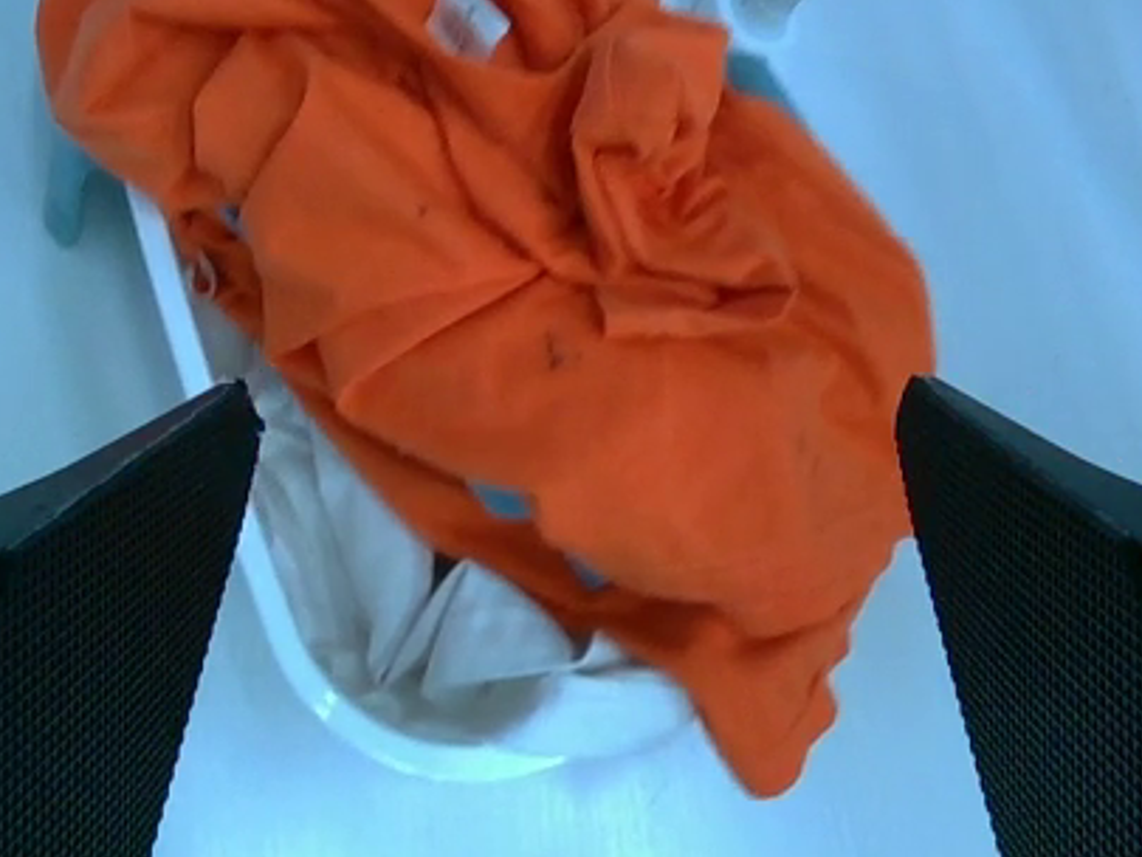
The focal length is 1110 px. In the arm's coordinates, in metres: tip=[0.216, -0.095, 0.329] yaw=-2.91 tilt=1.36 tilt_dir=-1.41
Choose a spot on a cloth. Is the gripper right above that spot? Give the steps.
Cloth: pixel (554, 272)
Going straight down, the gripper lands at: (318, 658)
Error right in the picture ≈ 0.053 m
Error up in the picture ≈ 0.113 m
Picture right, in the arm's axes = (cos(yaw), sin(yaw)) = (cos(-2.91), sin(-2.91)) = (-0.973, -0.230)
Picture up, in the arm's axes = (-sin(yaw), cos(yaw)) = (0.230, -0.973)
Move = error right * picture right + error up * picture up = 0.053 * (-0.973, -0.230) + 0.113 * (0.230, -0.973) = (-0.026, -0.122) m
Target = tip + move = (0.216, -0.095) + (-0.026, -0.122) = (0.190, -0.217) m
Length of the move = sqrt((-0.026)^2 + (-0.122)^2) = 0.125 m
Lined up (within 0.02 m)? 0.125 >= 0.02, so no
